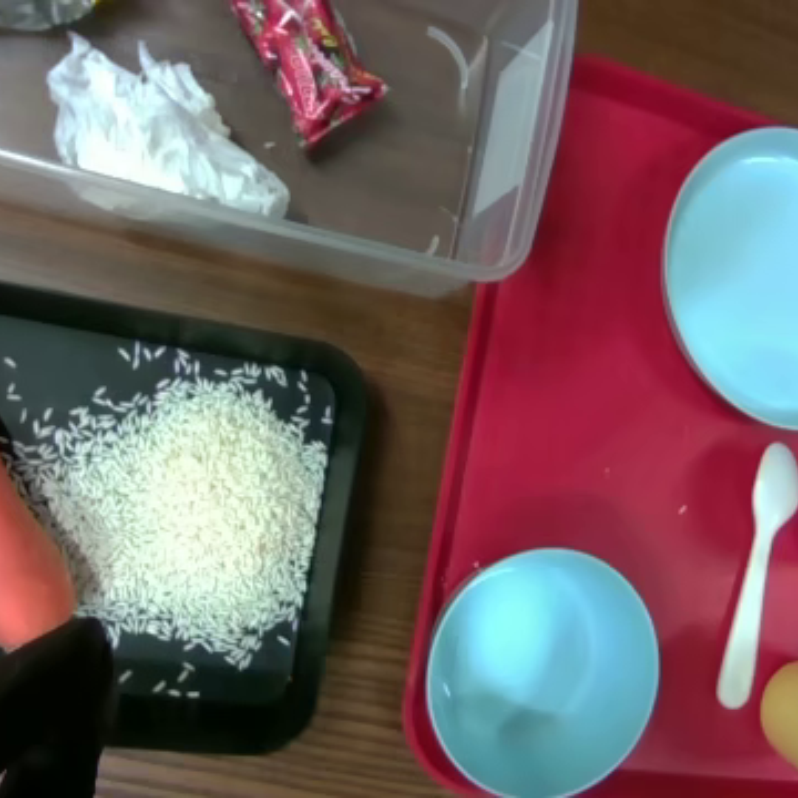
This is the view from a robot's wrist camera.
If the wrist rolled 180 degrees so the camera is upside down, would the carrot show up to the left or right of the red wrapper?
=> right
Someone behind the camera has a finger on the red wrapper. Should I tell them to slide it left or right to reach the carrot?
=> left
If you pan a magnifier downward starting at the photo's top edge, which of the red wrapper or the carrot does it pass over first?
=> the red wrapper
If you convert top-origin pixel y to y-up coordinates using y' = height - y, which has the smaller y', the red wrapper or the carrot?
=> the carrot
